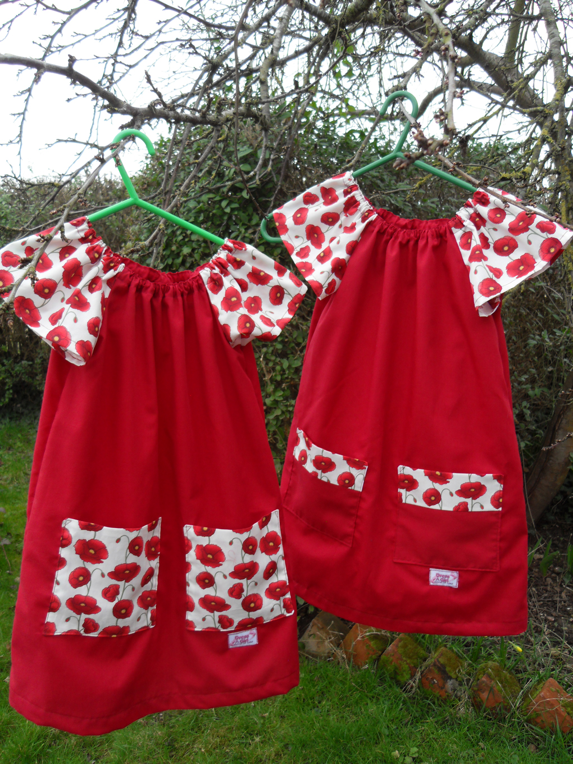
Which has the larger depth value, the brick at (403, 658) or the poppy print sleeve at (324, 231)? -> the brick
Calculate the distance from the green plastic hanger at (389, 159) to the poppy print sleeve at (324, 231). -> 4.7 in
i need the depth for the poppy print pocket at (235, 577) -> 34.4 in
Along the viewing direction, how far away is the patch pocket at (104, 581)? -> 32.5 in
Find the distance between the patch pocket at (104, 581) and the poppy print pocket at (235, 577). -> 6.2 in
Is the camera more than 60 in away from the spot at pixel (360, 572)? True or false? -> false
